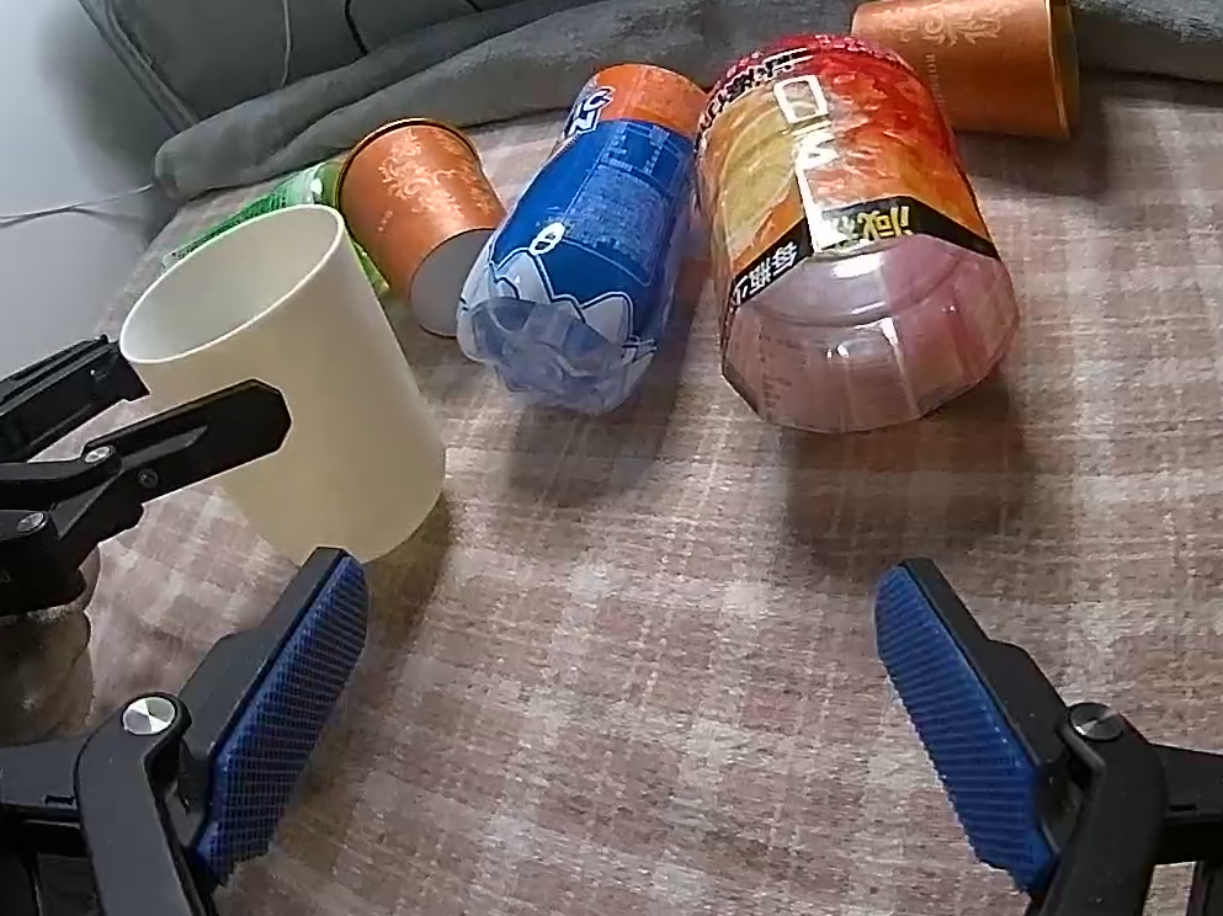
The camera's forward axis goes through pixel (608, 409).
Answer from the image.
**With axes x right, y down, z forward, give the vector in m that goes from the camera to the blue bottle.**
(-0.014, -0.017, 0.217)

